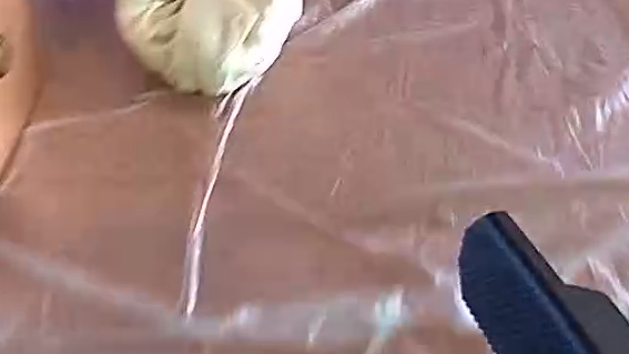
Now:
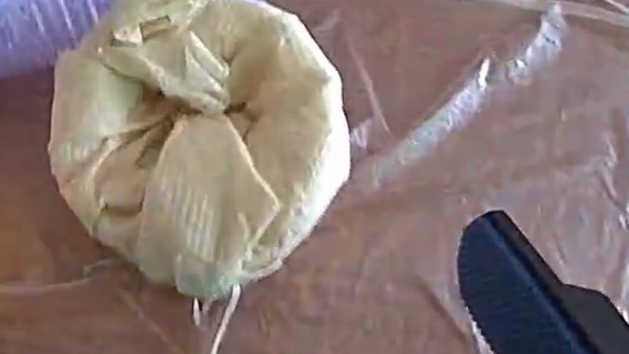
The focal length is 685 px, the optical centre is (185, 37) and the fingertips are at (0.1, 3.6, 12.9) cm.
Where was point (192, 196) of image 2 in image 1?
[205, 21]
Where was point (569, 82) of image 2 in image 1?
out of view
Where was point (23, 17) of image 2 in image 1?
out of view
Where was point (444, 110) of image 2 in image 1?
out of view
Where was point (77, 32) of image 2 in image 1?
out of view
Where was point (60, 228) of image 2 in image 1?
[120, 78]
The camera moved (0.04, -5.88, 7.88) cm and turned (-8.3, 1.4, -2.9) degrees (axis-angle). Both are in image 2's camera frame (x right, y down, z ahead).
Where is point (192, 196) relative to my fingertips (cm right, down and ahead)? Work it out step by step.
Match in image 1: (205, 21)
Lens distortion: small
Corrected for the turn = (205, 21) rotated by (8.3, -1.4, 2.9) degrees = (192, -79)
Disparity in y = -79 - 196 = -275 px
Pixels from centre = -79 - 37 = -116 px
Depth = (focal length * move down - pixels from centre * move ahead) / disparity = (685 * (-5.88) - (-116) * 7.88) / (-275) = (-4027.8 - (-914.08)) / (-275) = -3113.72 / (-275) = 11.3 cm
Right of the camera = (x - centre x) * depth / focal length = (192 - 185) * 11.3 / 685 = 0.1 cm
Down from the camera = (y - centre y) * depth / focal length = (196 - 37) * 11.3 / 685 = 2.6 cm
From the fingertips = (right, down, depth) - fingertips = (0.1, 2.6, 11.3) - (0.1, 3.6, 12.9) = (0.0, -1.0, -1.6) cm
Would closing now pinch that exact spot? maybe
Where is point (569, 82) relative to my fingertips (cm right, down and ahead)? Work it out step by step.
Match in image 1: out of view, so can't triangulate
Depth ≈ 14.1 cm
Right of the camera ≈ 8.9 cm
Down from the camera ≈ 1.1 cm
From the fingertips = (right, down, depth) - fingertips = (8.9, 1.1, 14.1) - (0.1, 3.6, 12.9) = (8.8, -2.5, 1.2) cm
Would closing now pinch that exact spot? no
